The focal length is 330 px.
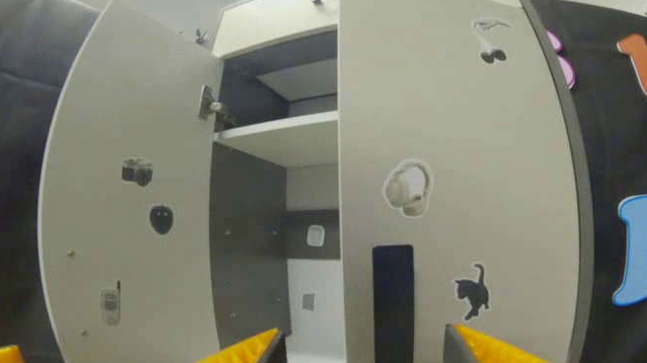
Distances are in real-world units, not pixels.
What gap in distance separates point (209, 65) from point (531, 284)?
55.6 cm

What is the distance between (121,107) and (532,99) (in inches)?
18.37

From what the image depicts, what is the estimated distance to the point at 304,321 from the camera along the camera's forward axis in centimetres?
69.0

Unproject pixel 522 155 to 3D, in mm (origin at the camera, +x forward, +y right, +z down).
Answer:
(276, 200, -34)

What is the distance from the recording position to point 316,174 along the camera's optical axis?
2.397ft

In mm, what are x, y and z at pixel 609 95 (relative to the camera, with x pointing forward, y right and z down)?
(515, 690, -264)

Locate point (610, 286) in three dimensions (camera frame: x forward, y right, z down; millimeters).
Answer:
(492, 692, 283)

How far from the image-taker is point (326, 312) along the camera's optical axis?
0.677 meters

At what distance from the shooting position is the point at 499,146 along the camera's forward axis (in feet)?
0.909

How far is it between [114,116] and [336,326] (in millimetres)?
649

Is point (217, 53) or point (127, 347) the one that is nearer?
point (127, 347)

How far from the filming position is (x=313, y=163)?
0.717 meters

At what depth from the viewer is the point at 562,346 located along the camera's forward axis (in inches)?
9.38

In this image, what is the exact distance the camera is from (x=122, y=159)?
31.0cm

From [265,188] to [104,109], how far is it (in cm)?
40.4

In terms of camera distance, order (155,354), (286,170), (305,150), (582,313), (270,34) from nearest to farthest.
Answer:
1. (582,313)
2. (155,354)
3. (270,34)
4. (305,150)
5. (286,170)

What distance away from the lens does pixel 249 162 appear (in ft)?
1.976

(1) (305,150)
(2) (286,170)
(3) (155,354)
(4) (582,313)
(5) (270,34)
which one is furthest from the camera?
(2) (286,170)

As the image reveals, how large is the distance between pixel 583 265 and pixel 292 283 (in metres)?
0.609

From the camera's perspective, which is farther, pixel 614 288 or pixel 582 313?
pixel 614 288

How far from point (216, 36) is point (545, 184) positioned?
22.65 inches

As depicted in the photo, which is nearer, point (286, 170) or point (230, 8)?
point (230, 8)

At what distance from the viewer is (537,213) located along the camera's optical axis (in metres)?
0.266
